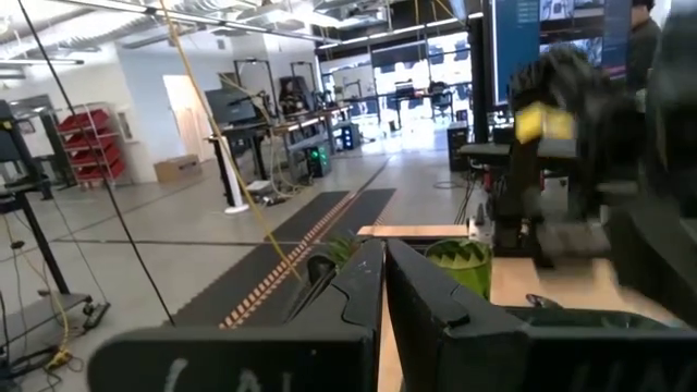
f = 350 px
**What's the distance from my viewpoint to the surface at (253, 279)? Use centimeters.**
The distance from the camera to the surface at (253, 279) is 257.8 centimeters.

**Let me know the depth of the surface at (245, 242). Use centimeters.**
In camera coordinates, the surface at (245, 242) has a depth of 329.2 centimeters.

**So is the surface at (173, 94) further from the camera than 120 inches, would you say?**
yes

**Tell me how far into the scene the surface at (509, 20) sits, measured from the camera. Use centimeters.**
Seen from the camera, the surface at (509, 20) lies at a depth of 99.6 centimeters.

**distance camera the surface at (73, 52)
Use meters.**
From the viewpoint of this photo, the surface at (73, 52) is 5.317 meters away.

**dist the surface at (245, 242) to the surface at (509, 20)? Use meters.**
The real-world distance between the surface at (245, 242) and the surface at (509, 20) is approximately 2.858 meters.

